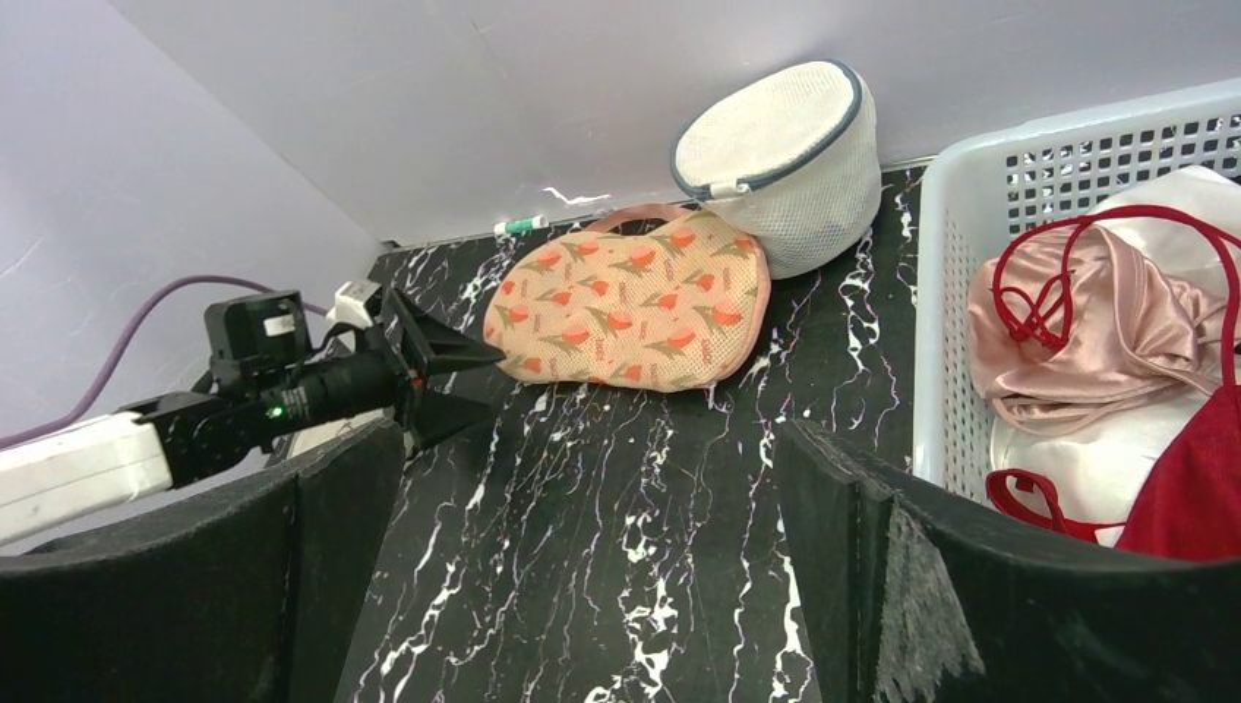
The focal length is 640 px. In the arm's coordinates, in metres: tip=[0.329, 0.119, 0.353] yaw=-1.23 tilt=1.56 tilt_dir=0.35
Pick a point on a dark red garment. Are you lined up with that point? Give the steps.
Dark red garment: at (1183, 526)
Where the gripper would land if lowered straight down: (864, 692)
Error right in the image ≈ 0.171 m
Error up in the image ≈ 0.038 m
Image right, in the arm's axes = (cos(yaw), sin(yaw)) = (cos(-1.23), sin(-1.23)) = (0.334, -0.942)
Image up, in the arm's axes = (-sin(yaw), cos(yaw)) = (0.942, 0.334)
Move = error right × image right + error up × image up = 0.171 × (0.334, -0.942) + 0.038 × (0.942, 0.334) = (0.093, -0.148) m
Goal = tip + move = (0.329, 0.119) + (0.093, -0.148) = (0.422, -0.029) m
Distance to move = √(0.093² + (-0.148)²) = 0.175 m
Lined up (within 0.02 m)? 0.175 ≥ 0.02, so no
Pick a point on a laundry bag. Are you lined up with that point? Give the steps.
Laundry bag: at (773, 154)
Where the gripper would land if lowered straight down: (864, 692)
Error right in the image ≈ 0.045 m (as if seen from straight overhead; perspective puts the point's pixel left of the landing spot)
Error up in the image ≈ 0.345 m
Image right, in the arm's axes = (cos(yaw), sin(yaw)) = (cos(-1.23), sin(-1.23)) = (0.334, -0.942)
Image up, in the arm's axes = (-sin(yaw), cos(yaw)) = (0.942, 0.334)
Move = error right × image right + error up × image up = 0.045 × (0.334, -0.942) + 0.345 × (0.942, 0.334) = (0.340, 0.073) m
Goal = tip + move = (0.329, 0.119) + (0.340, 0.073) = (0.669, 0.192) m
Distance to move = √(0.340² + 0.073²) = 0.348 m
Lined up (within 0.02 m)? 0.348 ≥ 0.02, so no
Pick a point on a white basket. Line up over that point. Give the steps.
White basket: at (1023, 176)
Where the gripper would land if lowered straight down: (864, 692)
Error right in the image ≈ 0.196 m
Error up in the image ≈ 0.284 m
Image right, in the arm's axes = (cos(yaw), sin(yaw)) = (cos(-1.23), sin(-1.23)) = (0.334, -0.942)
Image up, in the arm's axes = (-sin(yaw), cos(yaw)) = (0.942, 0.334)
Move = error right × image right + error up × image up = 0.196 × (0.334, -0.942) + 0.284 × (0.942, 0.334) = (0.333, -0.090) m
Goal = tip + move = (0.329, 0.119) + (0.333, -0.090) = (0.662, 0.029) m
Distance to move = √(0.333² + (-0.090)²) = 0.345 m
Already lined up (within 0.02 m)? 0.345 ≥ 0.02, so no
